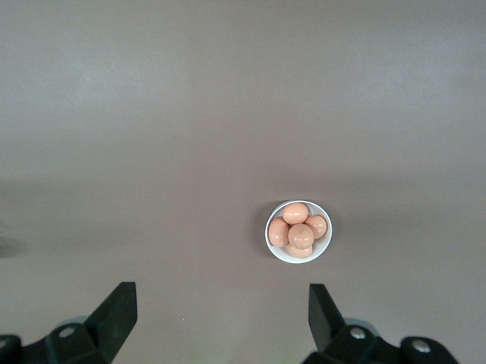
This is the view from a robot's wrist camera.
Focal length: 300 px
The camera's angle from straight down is 12°.
